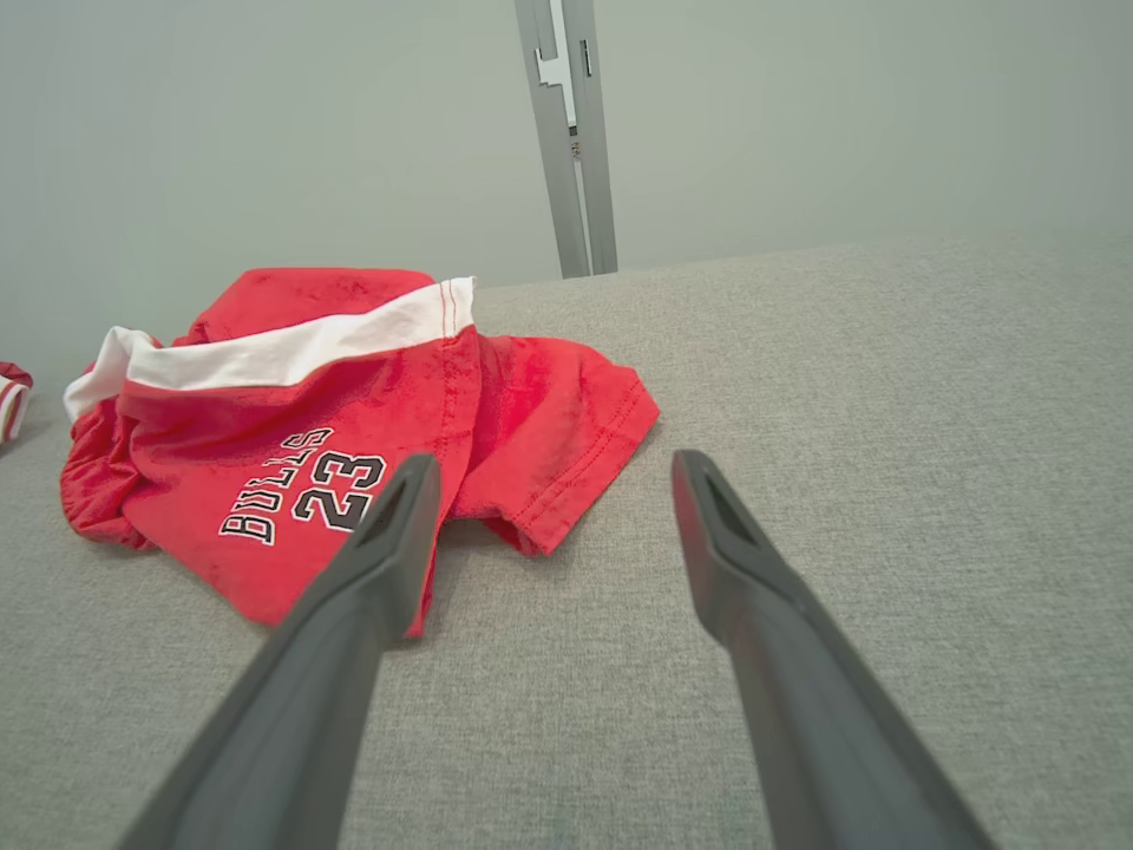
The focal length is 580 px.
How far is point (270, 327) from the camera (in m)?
0.307
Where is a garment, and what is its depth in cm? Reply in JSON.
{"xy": [248, 429], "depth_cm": 26.7}
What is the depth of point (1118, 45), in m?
0.572
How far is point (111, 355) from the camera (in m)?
0.293
